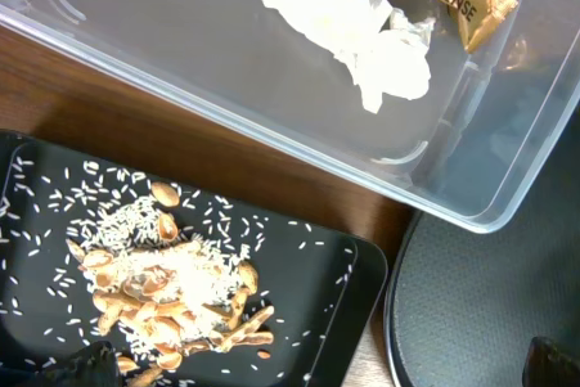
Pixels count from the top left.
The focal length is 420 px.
To line the tool tip up with the brown-and-gold wrapper at (480,3), do you move up or down in the image?

up

Please report the distance between the lens and the brown-and-gold wrapper at (480,3). (in centimetres) Spell it out.

twenty-eight centimetres

